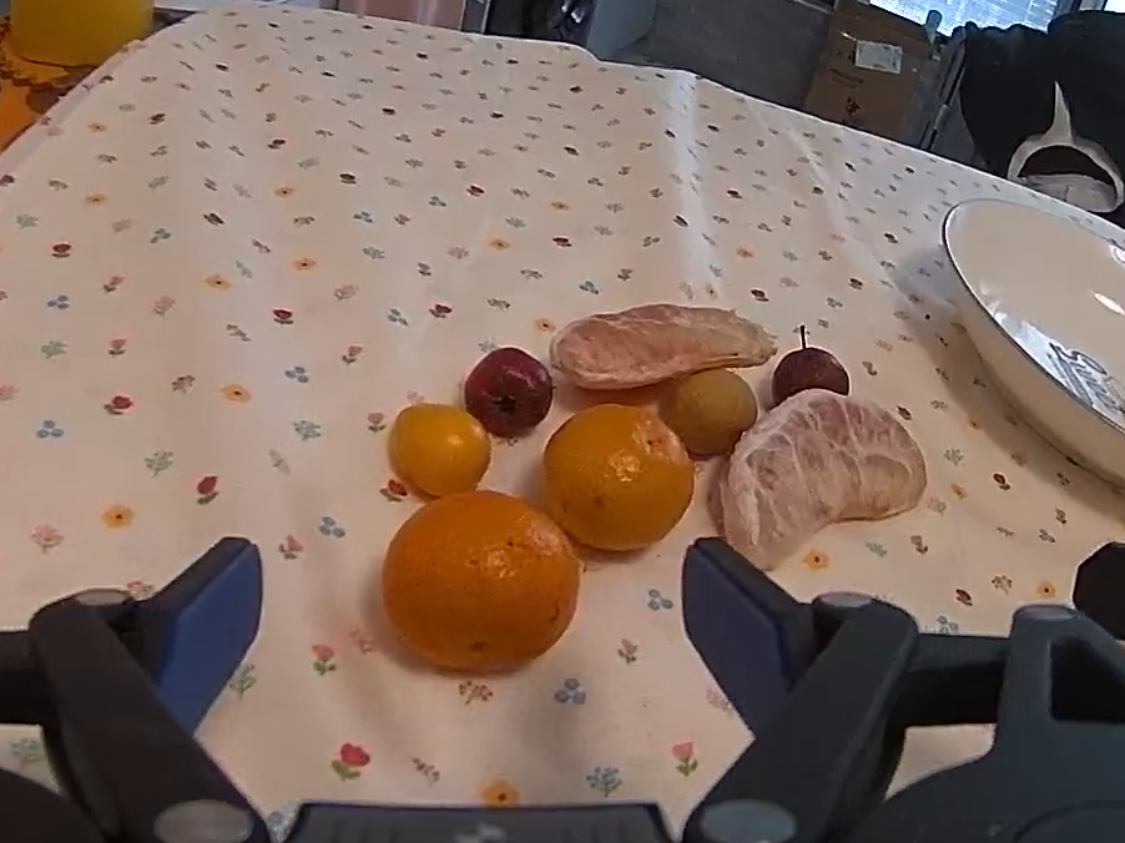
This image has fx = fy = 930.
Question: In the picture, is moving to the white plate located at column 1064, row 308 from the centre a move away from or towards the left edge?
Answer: away from

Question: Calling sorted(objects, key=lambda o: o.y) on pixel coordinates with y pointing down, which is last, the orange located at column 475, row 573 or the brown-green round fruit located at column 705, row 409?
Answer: the orange

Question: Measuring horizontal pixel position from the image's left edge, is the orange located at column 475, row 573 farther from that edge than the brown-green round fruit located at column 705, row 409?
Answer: no

